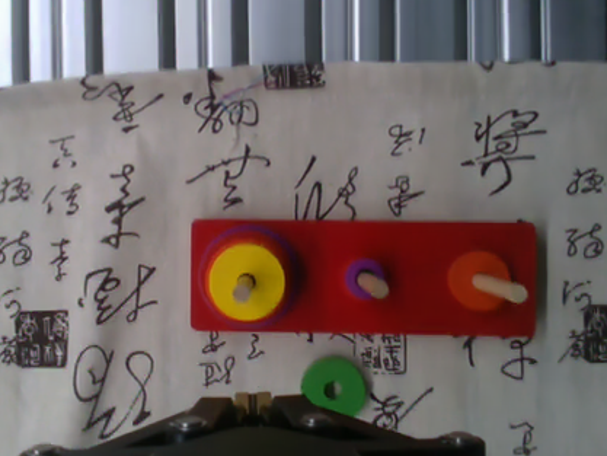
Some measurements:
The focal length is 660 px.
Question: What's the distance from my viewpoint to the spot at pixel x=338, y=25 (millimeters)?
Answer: 357 mm from the camera.

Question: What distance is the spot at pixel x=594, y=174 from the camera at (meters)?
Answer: 0.361 m.

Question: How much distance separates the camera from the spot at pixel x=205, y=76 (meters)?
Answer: Approximately 0.335 m.

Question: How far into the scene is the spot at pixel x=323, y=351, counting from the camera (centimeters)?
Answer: Estimated at 35.8 cm.

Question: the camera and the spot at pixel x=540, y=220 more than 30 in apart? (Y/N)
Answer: N.

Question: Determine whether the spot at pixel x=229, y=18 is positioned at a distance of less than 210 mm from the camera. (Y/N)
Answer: N.

